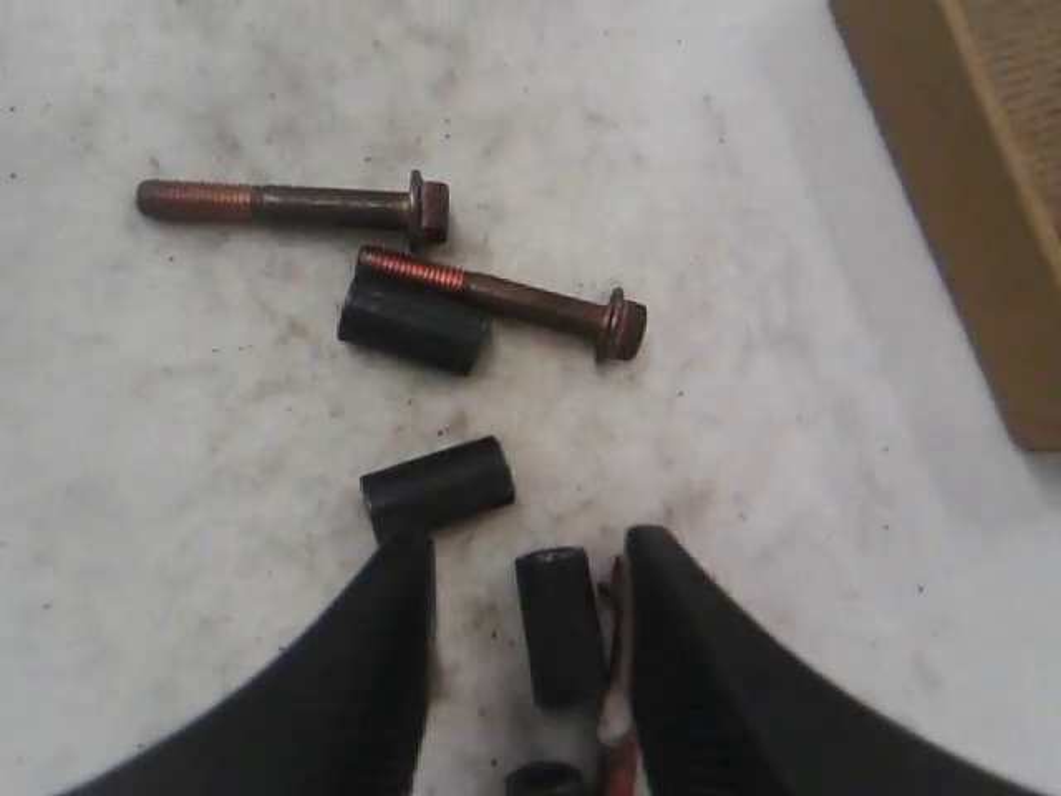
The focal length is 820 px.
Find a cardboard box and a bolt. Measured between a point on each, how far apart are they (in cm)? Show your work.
Cardboard box: at (959, 73), depth ≈ 20.7 cm
Bolt: at (418, 211), depth ≈ 19.8 cm
Gap in the image plane ≈ 13.9 cm
Depth gap = 20.7 − 19.8 = 0.9 cm
Total distance = √(gap in the image plane² + depth gap²) = √(13.9² + 0.9²) = 13.9 cm
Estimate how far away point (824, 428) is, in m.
0.224
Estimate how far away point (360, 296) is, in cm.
19.3
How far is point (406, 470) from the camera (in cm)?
19.1
